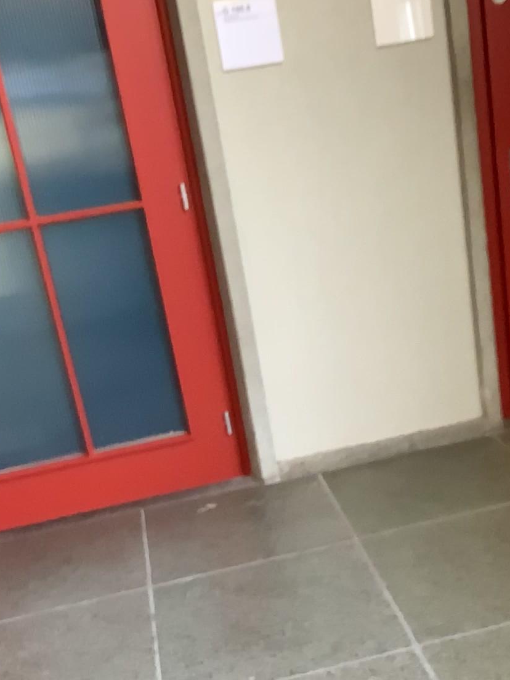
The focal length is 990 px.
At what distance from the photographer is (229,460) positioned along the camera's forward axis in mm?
3870

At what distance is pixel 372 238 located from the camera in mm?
3690

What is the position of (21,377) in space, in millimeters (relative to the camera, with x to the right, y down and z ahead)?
(-844, 139, 3666)

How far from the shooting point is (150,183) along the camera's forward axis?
3582mm

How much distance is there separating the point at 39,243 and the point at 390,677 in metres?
1.96

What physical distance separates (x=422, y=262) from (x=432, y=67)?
0.69 meters

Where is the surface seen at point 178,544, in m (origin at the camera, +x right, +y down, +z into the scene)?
(-0.27, 0.70, 3.41)

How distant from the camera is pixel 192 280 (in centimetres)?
371

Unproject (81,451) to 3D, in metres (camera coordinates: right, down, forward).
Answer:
(-0.65, 0.42, 3.78)

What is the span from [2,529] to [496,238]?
216 centimetres

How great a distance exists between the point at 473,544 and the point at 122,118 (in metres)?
1.86

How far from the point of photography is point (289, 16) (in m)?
3.46

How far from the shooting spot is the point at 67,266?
3621 mm

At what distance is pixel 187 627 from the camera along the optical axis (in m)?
2.87

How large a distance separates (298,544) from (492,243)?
1.39 meters

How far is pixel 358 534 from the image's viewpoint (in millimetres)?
3257

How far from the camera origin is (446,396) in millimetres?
3885
